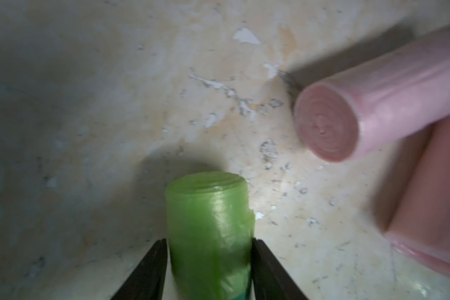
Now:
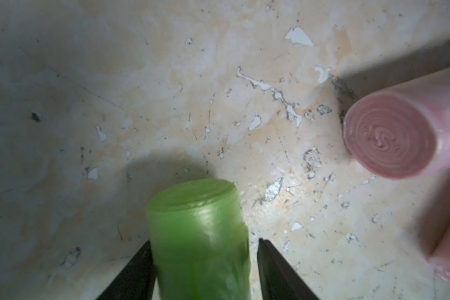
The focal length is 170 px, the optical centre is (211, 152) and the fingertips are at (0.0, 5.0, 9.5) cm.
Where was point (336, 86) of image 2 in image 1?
[285, 80]
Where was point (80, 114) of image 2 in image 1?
[34, 124]
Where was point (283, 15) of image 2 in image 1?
[230, 17]
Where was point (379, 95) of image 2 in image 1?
[316, 86]
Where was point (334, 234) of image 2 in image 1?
[295, 220]
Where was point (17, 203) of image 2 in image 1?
out of view
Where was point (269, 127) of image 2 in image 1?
[225, 124]
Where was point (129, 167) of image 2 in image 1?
[88, 172]
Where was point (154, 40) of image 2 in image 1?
[104, 47]
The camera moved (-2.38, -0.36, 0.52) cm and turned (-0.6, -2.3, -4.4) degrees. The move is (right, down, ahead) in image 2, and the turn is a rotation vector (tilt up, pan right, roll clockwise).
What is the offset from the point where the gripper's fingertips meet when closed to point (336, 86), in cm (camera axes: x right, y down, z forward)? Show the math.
Same point in image 1: (285, 80)
Lens distortion: small
Without the rotation = (285, 80) rotated by (0.6, 2.3, 4.4) degrees = (299, 83)
Parallax in x = 299 − 336 = -37 px
Pixels from centre = 299 − 211 = 88 px
Depth = (focal length × move right − pixels from centre × move ahead) / parallax = (170 × (-2.38) − 88 × 0.52) / (-37) = (-404.6 − 45.76) / (-37) = -450.36 / (-37) = 12.2 cm
Right of the camera ≈ 9.1 cm
Down from the camera ≈ -4.5 cm
From the fingertips = (right, down, depth) − fingertips = (9.1, -4.5, 12.2) − (0.0, 5.0, 9.5) = (9.1, -9.5, 2.7) cm
Between the fingers? no
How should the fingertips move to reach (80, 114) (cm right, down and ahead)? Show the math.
Same point in image 1: (34, 124)
Lens distortion: small
Without the rotation = (34, 124) rotated by (0.6, 2.3, 4.4) degrees = (50, 111)
Parallax in x = 50 − 80 = -30 px
Pixels from centre = 50 − 211 = -161 px
Depth = (focal length × move right − pixels from centre × move ahead) / parallax = (170 × (-2.38) − (-161) × 0.52) / (-30) = (-404.6 − (-83.72)) / (-30) = -320.88 / (-30) = 10.7 cm
Right of the camera = (x − centre x) × depth / focal length = (80 − 211) × 10.7 / 170 = -8.2 cm
Down from the camera = (y − centre y) × depth / focal length = (114 − 152) × 10.7 / 170 = -2.4 cm
From the fingertips = (right, down, depth) − fingertips = (-8.2, -2.4, 10.7) − (0.0, 5.0, 9.5) = (-8.2, -7.4, 1.2) cm
Between the fingers? no
